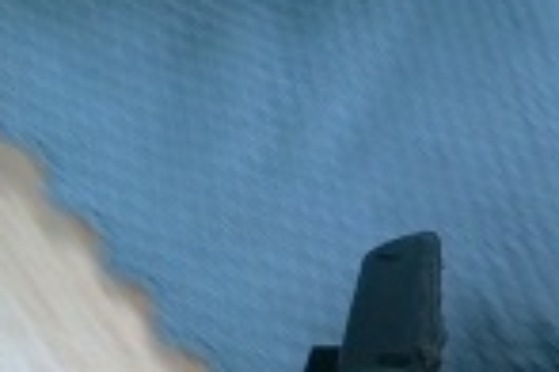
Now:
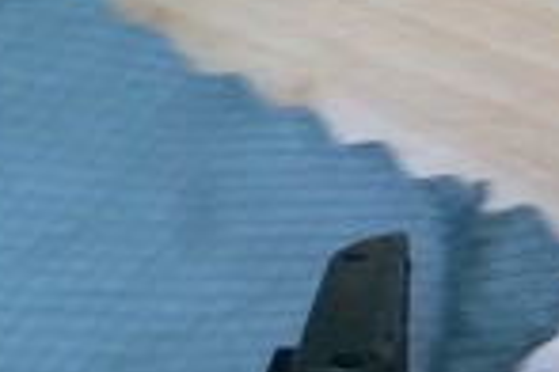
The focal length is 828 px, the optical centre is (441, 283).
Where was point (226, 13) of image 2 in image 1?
out of view
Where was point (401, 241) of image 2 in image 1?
on the gripper
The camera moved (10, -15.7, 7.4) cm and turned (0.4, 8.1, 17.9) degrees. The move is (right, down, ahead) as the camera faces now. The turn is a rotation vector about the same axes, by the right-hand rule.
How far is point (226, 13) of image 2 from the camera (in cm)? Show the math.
Match in image 1: out of view, so can't triangulate
Estimated depth: about 15.1 cm
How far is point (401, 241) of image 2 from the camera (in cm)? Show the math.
Match in image 1: it moves with the camera, so can't triangulate
Estimated depth: about 9.4 cm
